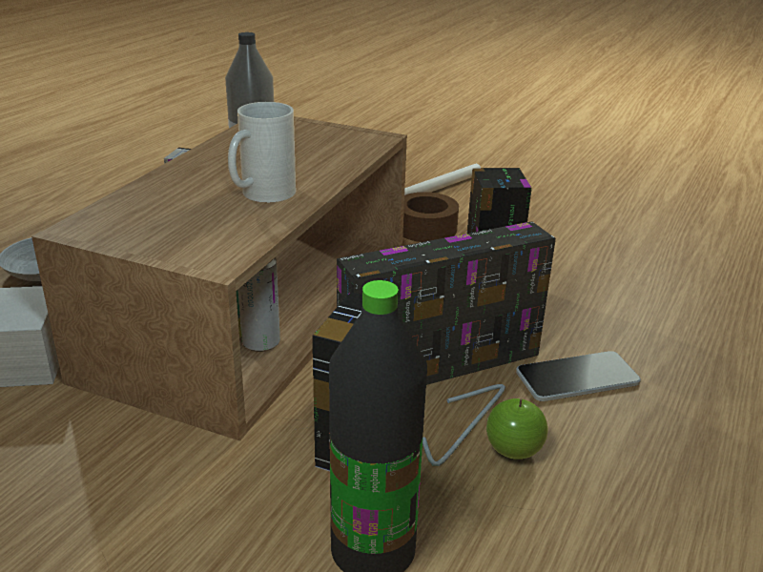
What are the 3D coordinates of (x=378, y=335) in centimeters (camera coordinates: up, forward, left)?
(-4.2, 68.4, 0.3)

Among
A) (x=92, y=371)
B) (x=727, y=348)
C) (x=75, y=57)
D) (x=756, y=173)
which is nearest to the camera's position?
(x=92, y=371)

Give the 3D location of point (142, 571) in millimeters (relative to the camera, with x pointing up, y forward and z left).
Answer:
(-285, 806, 238)

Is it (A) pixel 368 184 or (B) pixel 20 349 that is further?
(A) pixel 368 184

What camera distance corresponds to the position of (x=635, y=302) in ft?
4.21

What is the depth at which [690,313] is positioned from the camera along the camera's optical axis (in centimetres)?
125.9

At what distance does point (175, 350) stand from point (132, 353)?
2.78 inches

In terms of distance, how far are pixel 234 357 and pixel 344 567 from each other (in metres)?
0.26

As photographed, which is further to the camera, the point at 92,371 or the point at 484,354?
the point at 484,354

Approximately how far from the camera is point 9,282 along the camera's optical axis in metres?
1.29

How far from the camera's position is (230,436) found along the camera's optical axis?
0.98 meters

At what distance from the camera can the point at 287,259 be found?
4.415 feet

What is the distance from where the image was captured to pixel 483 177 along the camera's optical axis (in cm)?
120.4

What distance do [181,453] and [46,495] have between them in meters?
0.15

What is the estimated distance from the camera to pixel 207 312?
0.90 metres

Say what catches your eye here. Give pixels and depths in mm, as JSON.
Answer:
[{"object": "phone", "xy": [577, 376], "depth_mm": 1095}]

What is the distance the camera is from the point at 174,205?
40.99 inches

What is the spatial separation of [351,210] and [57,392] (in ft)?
1.85
